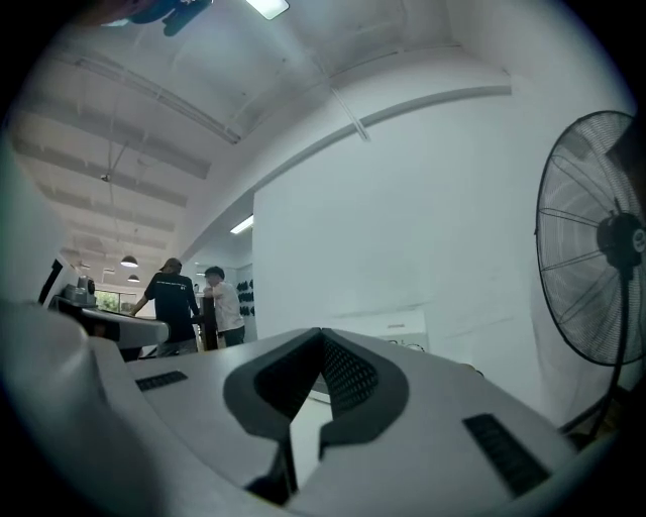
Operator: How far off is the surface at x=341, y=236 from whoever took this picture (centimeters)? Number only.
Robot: 74.8
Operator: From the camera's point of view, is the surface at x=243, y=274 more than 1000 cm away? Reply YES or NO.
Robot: NO
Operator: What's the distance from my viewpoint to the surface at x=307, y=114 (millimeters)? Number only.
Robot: 1014
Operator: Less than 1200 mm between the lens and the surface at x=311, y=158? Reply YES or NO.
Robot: YES
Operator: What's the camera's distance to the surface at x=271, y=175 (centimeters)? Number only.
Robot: 110.3
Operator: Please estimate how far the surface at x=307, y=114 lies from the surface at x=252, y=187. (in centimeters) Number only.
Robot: 79.1
